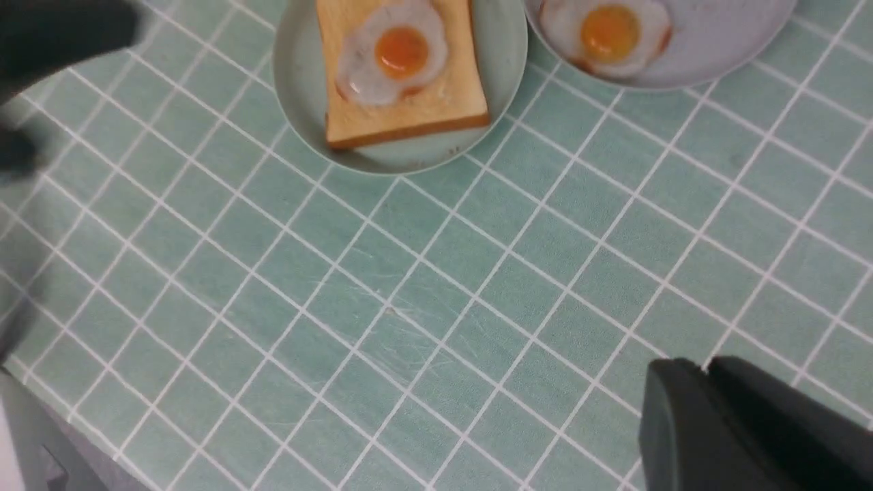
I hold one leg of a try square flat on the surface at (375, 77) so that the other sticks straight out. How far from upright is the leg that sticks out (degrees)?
5
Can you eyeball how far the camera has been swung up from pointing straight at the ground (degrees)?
16
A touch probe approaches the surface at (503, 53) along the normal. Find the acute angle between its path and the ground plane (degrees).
73
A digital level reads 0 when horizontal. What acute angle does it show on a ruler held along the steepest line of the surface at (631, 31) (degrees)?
11
